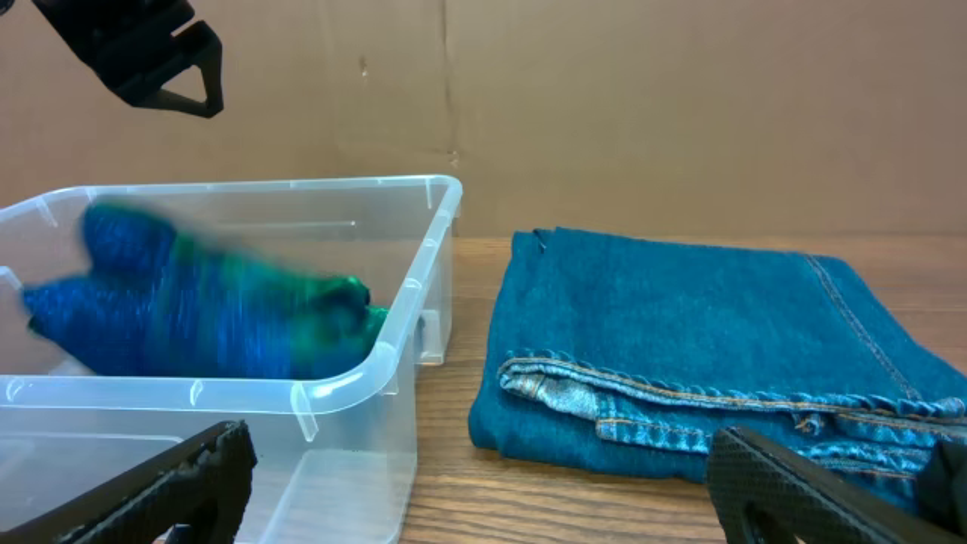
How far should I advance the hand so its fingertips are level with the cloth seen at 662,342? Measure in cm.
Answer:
That'd be 21.7 centimeters.
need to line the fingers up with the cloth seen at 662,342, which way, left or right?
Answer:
Pretty sure it's right.
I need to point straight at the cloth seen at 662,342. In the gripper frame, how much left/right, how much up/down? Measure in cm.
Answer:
In the gripper's frame, pointing the fingers straight at the cloth seen at 662,342 calls for a shift of 12.6 centimeters right and 11.5 centimeters down.
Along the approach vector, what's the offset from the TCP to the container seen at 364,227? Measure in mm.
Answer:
344 millimeters along the approach axis.
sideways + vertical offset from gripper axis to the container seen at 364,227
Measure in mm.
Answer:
To line the gripper up with the container seen at 364,227 in its own frame, it should move 105 millimeters left and 77 millimeters down.
